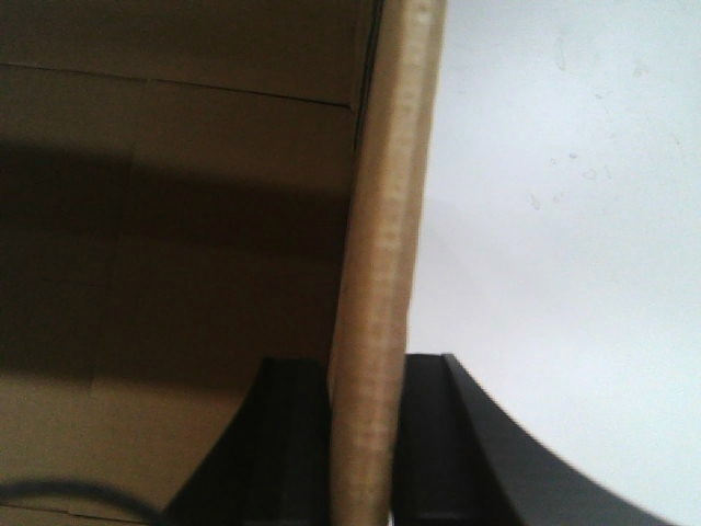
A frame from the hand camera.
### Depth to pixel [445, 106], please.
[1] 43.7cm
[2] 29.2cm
[1]

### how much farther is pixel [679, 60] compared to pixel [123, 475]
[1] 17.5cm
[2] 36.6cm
[1]

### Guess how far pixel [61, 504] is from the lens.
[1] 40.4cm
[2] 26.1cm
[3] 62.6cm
[2]

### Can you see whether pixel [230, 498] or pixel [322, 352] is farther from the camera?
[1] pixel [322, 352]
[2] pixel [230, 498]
[1]

